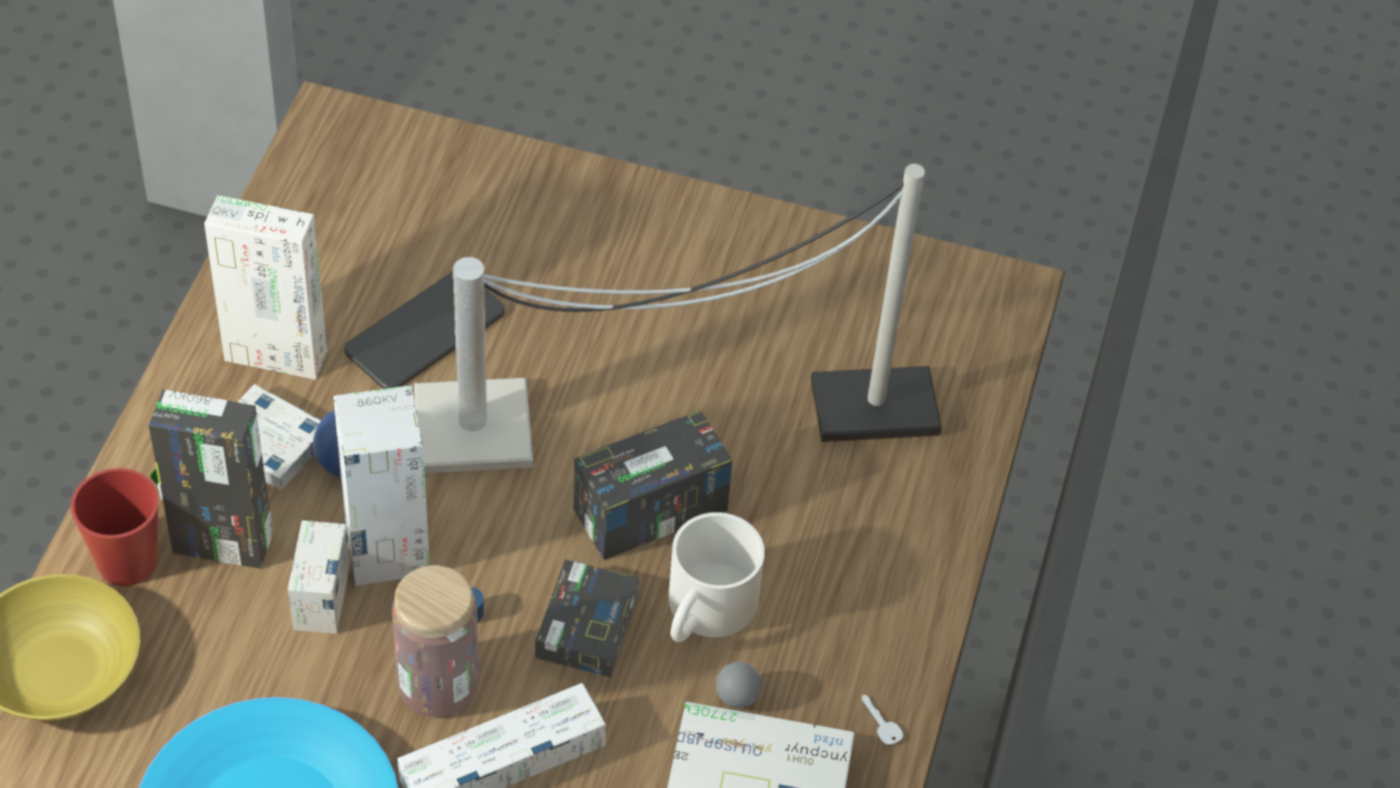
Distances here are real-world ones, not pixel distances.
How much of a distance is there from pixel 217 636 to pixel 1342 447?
1770mm

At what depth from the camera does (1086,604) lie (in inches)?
131.67

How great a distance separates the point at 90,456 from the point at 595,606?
1295mm

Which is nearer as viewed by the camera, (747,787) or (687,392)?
(747,787)

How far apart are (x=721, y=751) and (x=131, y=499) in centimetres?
57.4

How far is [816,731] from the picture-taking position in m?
2.268

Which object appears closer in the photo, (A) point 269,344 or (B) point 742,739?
(B) point 742,739

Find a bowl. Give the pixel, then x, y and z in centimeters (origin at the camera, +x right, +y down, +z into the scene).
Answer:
(63, 646), at (-55.9, 22.2, 230.2)

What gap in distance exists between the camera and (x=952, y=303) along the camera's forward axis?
2.604 meters

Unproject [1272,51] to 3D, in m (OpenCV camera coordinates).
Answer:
(0.872, -0.521, 3.988)

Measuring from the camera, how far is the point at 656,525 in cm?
239.0

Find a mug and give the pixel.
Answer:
[715,576]

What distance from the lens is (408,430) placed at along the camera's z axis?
2228 mm

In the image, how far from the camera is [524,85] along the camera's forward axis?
12.675 feet

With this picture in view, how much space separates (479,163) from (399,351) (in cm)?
26.5

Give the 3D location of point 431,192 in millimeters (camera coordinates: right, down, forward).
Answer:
(-273, -205, 2660)

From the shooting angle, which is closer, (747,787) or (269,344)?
(747,787)

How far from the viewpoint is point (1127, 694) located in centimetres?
326.4

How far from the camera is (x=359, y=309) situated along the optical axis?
256.0cm
